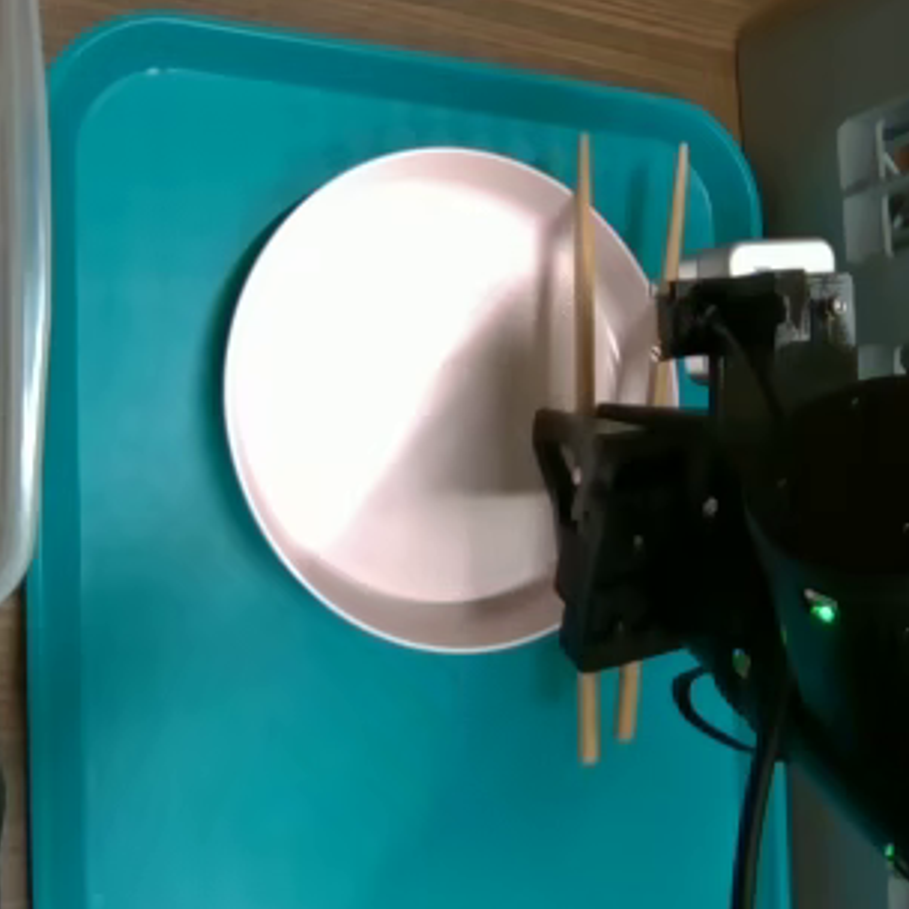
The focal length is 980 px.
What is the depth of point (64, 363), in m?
0.315
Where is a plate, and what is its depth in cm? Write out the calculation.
Position in the image: (399, 351)
Opposite edges: (397, 153), (397, 641)
Size in the image = 641 − 153 = 488 px
Physical size ≈ 17.6 cm
Distance from the camera = focal length × physical size / size in the image = 980 × 17.6 / 488 = 35.3 cm
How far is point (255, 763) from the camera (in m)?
0.338
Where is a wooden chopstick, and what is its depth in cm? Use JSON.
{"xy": [680, 189], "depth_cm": 41.2}
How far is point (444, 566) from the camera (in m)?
0.370
